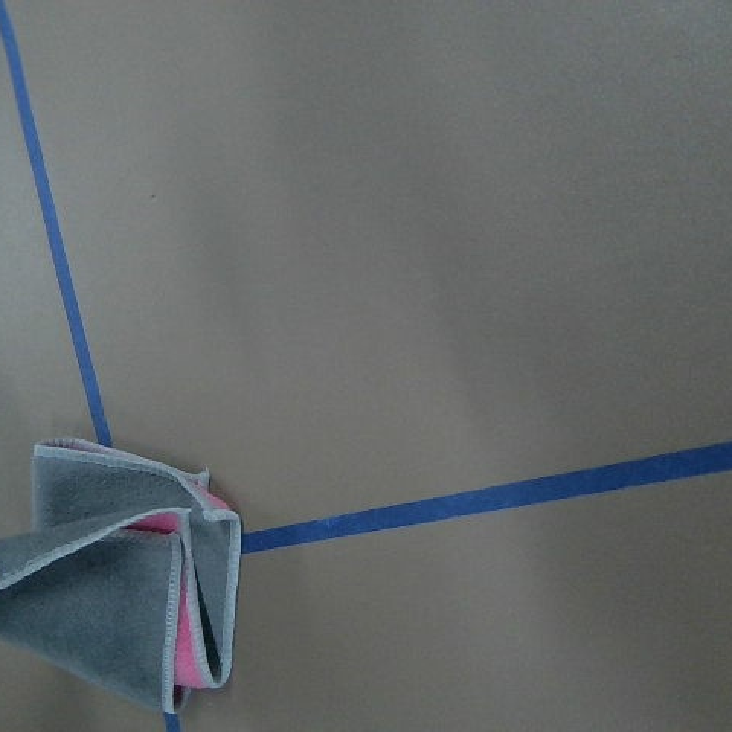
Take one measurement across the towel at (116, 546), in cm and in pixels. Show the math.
Actual size ≈ 12.7 cm
Endpoints: (83, 678), (139, 458)
Size in the image = √((139 − 83)² + (678 − 458)²) = 227 px
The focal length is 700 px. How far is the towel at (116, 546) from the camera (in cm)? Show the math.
Distance from the camera = focal length × actual size ÷ size in the image = 700 × 12.7 ÷ 227 = 39.2 cm
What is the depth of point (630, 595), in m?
0.274
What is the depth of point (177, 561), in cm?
35.9
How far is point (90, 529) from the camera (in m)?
0.338
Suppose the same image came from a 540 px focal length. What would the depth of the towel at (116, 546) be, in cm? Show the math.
Distance from the camera = focal length × actual size ÷ size in the image = 540 × 12.7 ÷ 227 = 30.2 cm
